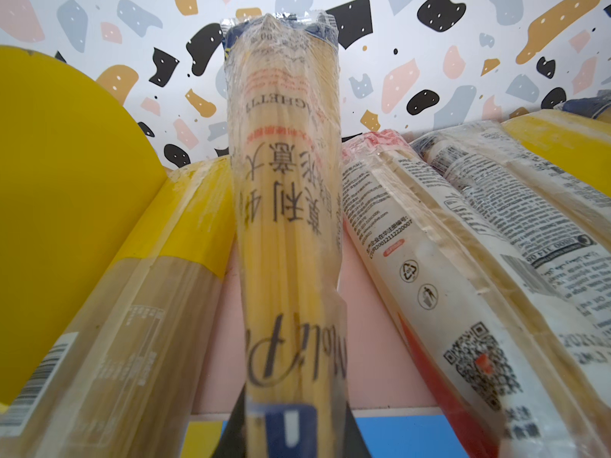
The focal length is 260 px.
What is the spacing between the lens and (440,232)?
13.1cm

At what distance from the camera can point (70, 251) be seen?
14.8 cm

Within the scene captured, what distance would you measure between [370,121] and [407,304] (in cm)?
27.9

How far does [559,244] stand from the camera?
0.136 metres

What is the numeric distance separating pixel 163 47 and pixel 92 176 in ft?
0.601

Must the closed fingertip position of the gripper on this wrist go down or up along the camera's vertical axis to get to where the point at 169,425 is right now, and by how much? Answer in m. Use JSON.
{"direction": "down", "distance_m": 0.024}

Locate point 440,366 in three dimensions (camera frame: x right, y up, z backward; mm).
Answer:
(57, -54, -108)

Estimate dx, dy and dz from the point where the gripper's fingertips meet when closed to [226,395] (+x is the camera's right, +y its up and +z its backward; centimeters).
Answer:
(-3.7, -2.6, -3.7)

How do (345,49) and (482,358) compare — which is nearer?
(482,358)

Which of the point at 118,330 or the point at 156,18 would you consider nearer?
the point at 118,330

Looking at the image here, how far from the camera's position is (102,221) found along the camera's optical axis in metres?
0.175

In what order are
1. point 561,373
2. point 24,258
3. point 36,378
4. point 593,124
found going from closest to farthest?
point 561,373 → point 36,378 → point 24,258 → point 593,124

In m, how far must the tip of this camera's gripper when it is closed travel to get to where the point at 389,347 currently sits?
0.068

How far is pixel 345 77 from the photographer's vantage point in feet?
1.030

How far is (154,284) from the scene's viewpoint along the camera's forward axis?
13.7 centimetres

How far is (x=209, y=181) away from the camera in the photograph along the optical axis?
0.222m

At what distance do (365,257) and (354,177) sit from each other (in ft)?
0.207

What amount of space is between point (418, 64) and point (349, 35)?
3.45 inches

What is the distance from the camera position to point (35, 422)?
9.1 cm

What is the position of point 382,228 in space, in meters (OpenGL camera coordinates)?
(0.046, 0.000, -0.155)

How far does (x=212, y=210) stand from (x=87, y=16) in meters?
0.245

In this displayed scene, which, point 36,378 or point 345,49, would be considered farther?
point 345,49

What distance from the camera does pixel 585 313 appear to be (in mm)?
118

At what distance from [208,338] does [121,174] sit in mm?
143

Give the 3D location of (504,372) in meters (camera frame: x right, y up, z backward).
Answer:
(0.066, -0.045, -0.085)

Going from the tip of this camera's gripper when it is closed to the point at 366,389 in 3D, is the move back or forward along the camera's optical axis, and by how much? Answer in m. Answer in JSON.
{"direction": "forward", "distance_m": 0.033}

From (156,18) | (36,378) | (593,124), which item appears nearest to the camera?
(36,378)
